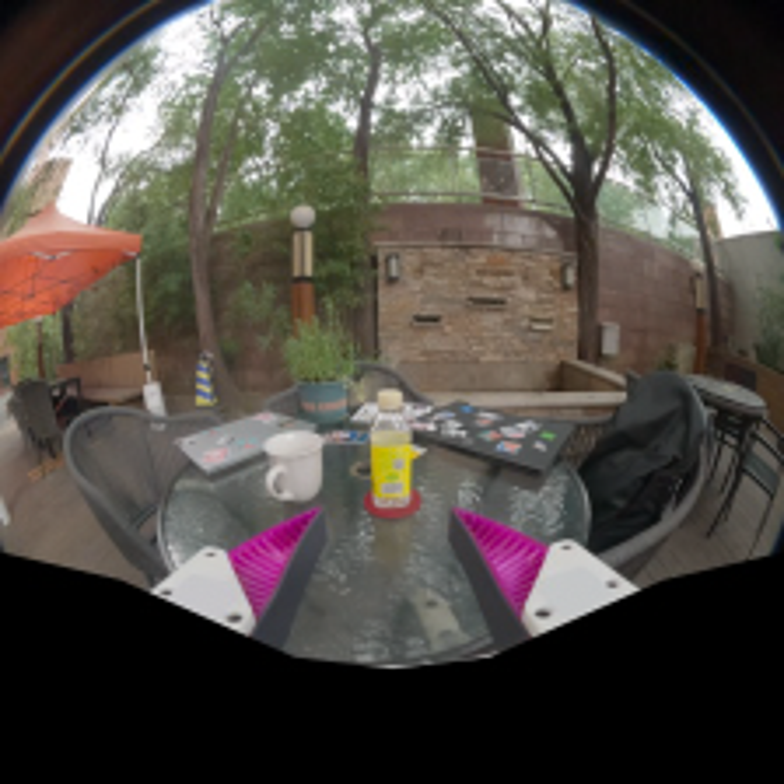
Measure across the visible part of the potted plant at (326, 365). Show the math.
Actual size ~ 17.1 cm
Opposite edges: (288, 365), (351, 365)
Size in the image = 351 - 288 = 63 px
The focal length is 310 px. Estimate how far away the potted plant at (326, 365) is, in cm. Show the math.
Distance from the camera = focal length * actual size / size in the image = 310 * 17.1 / 63 = 84.1 cm
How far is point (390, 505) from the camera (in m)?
0.433
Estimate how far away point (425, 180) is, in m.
2.903
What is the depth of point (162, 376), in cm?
292.3
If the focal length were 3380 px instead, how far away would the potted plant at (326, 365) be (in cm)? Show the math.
Distance from the camera = focal length * actual size / size in the image = 3380 * 17.1 / 63 = 917.4 cm
